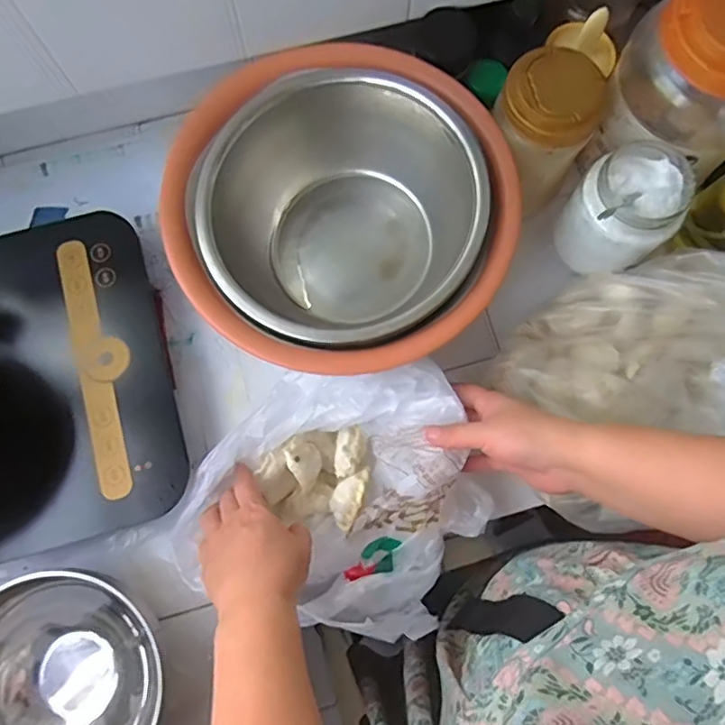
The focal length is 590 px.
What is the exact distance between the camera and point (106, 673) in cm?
50.2

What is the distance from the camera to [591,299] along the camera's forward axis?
56.2 cm

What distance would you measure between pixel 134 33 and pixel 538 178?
365mm

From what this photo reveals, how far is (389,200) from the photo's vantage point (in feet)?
1.97

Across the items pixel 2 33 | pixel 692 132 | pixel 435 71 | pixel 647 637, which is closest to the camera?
pixel 647 637

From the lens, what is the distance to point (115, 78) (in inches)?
19.71

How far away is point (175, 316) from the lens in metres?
0.60

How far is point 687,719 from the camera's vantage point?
0.25 m

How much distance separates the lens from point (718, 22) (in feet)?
1.51

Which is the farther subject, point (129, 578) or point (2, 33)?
point (129, 578)

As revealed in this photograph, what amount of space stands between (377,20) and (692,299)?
0.37 m

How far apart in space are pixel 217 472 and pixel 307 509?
3.54 inches

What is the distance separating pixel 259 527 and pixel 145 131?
458mm

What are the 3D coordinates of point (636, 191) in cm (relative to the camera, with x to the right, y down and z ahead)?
(24.0, -15.0, 51.6)

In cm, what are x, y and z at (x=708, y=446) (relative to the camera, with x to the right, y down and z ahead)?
(21.7, 5.3, 37.0)

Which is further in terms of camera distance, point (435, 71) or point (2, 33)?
point (435, 71)

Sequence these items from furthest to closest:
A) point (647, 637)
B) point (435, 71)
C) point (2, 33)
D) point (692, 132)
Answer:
point (692, 132) > point (435, 71) > point (2, 33) > point (647, 637)

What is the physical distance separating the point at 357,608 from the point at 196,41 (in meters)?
0.48

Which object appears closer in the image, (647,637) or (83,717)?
(647,637)

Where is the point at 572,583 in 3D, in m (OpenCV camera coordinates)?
(0.146, 0.154, 0.410)

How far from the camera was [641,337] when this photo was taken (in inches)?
21.22

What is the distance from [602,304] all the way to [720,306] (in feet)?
0.32

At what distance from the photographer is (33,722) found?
46.6 cm
